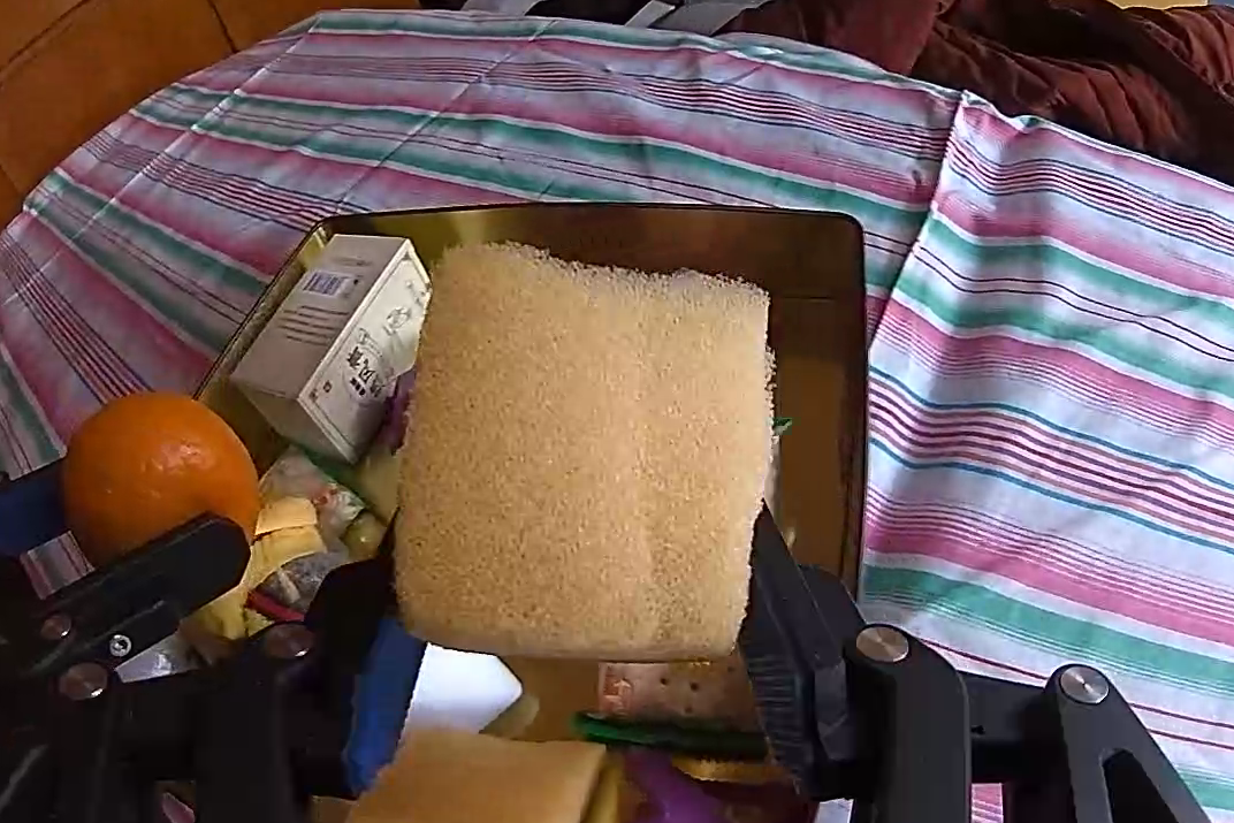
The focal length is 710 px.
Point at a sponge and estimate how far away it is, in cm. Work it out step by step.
Pixel: (589, 420)
Edges: (406, 433), (762, 490)
Apparent size = sqrt((762 - 406)^2 + (490 - 433)^2) = 361 px
True size ≈ 4.6 cm
Depth = focal length * true size / apparent size = 710 * 4.6 / 361 = 9.0 cm
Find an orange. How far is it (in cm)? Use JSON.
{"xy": [154, 462], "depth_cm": 13.6}
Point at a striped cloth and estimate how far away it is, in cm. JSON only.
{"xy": [1178, 441], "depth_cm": 21.2}
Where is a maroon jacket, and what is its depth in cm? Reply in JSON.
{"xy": [1075, 52], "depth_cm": 40.6}
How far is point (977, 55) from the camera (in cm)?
43.8
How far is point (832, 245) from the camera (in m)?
0.272
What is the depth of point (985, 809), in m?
0.154
